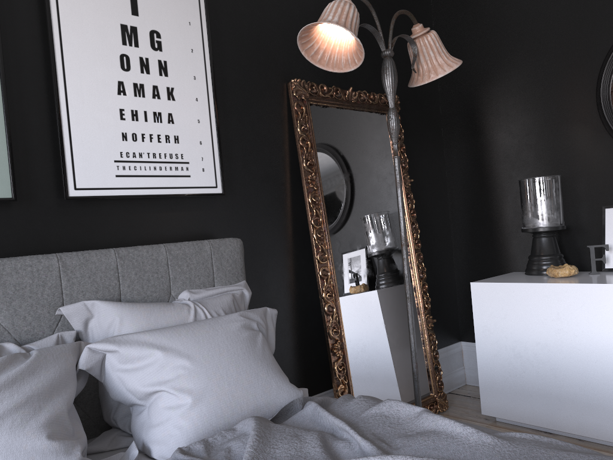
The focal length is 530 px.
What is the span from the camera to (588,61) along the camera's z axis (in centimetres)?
334

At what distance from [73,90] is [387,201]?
202 cm

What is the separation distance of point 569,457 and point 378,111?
2647mm

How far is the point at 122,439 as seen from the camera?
1910mm

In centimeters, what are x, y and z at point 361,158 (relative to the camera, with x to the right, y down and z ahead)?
(36, -53, 343)

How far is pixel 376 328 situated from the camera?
10.8 ft

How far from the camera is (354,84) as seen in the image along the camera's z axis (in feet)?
11.5

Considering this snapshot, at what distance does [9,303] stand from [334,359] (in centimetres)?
172

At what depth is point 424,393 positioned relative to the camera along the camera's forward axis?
11.5 ft

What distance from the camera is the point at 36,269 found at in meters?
2.03

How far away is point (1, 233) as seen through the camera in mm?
2096

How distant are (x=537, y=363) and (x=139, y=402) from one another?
2276mm

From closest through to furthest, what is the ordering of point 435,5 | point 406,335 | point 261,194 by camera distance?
point 261,194 → point 406,335 → point 435,5

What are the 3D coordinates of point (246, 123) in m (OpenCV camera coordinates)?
(-0.33, -0.64, 2.91)

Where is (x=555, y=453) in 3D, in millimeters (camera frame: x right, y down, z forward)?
(645, 549, 1373)

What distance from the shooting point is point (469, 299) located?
4.10m

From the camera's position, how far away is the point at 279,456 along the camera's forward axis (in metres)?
1.40

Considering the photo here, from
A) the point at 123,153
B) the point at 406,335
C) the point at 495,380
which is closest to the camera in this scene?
the point at 123,153

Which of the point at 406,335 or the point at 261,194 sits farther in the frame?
the point at 406,335

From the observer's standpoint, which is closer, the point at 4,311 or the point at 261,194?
the point at 4,311

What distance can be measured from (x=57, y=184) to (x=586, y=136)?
10.1 ft

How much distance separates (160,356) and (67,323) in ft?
1.67

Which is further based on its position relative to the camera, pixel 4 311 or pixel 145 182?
pixel 145 182
